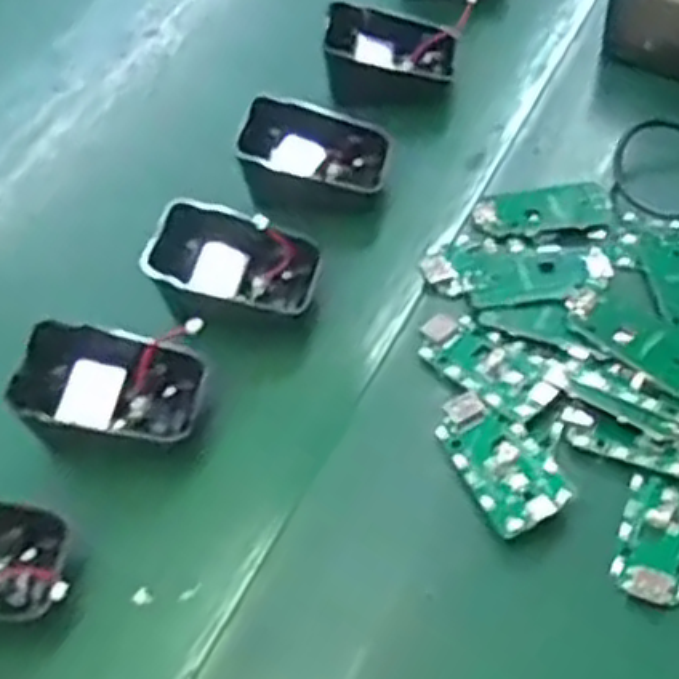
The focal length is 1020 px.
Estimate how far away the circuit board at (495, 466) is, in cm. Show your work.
Opposite edges: (461, 392), (541, 523)
Physical size ≈ 5.9 cm
Apparent size = √((541 − 461)² + (523 − 392)²) = 153 px
Depth = focal length × physical size / apparent size = 1020 × 5.9 / 153 = 39.3 cm
